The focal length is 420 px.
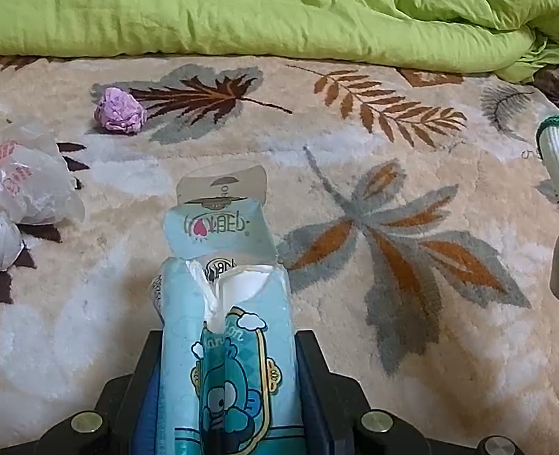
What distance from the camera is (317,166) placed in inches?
10.10

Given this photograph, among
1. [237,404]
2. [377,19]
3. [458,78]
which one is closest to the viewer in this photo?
[237,404]

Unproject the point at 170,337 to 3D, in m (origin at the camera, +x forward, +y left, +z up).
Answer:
(0.101, 0.028, -0.028)

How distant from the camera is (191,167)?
234mm

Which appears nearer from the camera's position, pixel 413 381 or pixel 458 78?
pixel 413 381

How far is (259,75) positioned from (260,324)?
29.9 centimetres

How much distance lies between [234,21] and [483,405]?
376 mm

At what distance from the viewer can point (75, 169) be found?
0.701 ft

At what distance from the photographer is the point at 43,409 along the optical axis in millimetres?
115

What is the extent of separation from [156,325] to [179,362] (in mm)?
62

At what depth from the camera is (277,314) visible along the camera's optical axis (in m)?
0.11

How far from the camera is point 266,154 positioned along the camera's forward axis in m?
0.26

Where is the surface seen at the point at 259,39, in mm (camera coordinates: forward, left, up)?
(381, 16, 185)

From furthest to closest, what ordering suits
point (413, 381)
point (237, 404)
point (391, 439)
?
1. point (413, 381)
2. point (237, 404)
3. point (391, 439)

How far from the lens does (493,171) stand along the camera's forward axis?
0.999ft

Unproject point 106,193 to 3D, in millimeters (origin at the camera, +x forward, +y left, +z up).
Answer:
(205, 90, 18)

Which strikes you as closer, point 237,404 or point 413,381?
point 237,404

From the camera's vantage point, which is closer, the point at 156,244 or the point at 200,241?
the point at 200,241

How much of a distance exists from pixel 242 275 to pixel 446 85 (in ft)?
1.44

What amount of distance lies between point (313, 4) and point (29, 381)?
45.3cm

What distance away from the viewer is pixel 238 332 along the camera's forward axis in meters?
0.10

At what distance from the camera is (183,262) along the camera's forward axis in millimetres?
117

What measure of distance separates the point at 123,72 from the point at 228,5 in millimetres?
133
